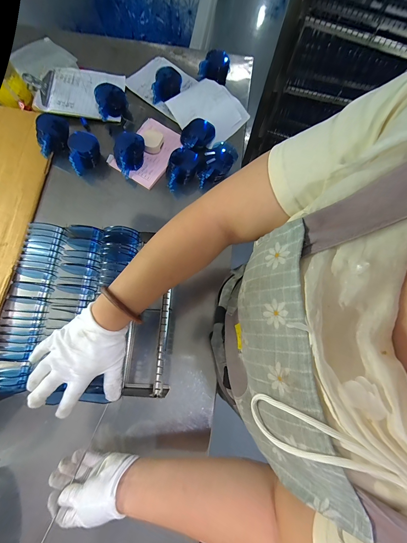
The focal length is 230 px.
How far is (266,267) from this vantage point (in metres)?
0.23

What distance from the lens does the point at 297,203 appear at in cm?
23.5

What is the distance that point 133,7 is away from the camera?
3.543ft

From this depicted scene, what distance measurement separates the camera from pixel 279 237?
0.23 meters

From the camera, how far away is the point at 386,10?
0.58 meters

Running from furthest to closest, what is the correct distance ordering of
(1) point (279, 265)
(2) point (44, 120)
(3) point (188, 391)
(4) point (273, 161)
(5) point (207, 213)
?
(2) point (44, 120) > (3) point (188, 391) > (5) point (207, 213) > (4) point (273, 161) > (1) point (279, 265)

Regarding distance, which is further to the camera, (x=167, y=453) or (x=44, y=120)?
(x=44, y=120)

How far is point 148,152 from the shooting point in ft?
1.95

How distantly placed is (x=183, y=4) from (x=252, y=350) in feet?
6.07

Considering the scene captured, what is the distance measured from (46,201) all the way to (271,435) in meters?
0.65

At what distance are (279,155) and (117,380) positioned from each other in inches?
14.30

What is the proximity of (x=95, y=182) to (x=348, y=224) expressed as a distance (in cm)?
59.3

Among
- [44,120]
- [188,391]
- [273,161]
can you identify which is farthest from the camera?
[44,120]

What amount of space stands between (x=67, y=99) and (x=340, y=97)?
0.75 meters

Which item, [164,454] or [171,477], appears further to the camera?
[164,454]

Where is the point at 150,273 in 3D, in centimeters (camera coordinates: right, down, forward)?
(-6.9, 0.3, 30.1)

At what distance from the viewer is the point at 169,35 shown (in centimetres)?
126.4

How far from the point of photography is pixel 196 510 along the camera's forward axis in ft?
0.94

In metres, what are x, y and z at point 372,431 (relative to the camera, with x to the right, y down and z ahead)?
(0.108, 0.103, 0.150)

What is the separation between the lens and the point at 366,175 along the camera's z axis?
0.580ft

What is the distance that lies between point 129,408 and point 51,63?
36.80 inches

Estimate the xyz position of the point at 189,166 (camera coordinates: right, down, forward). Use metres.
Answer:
(-0.035, -0.264, 0.589)

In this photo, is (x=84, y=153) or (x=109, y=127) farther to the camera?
(x=109, y=127)
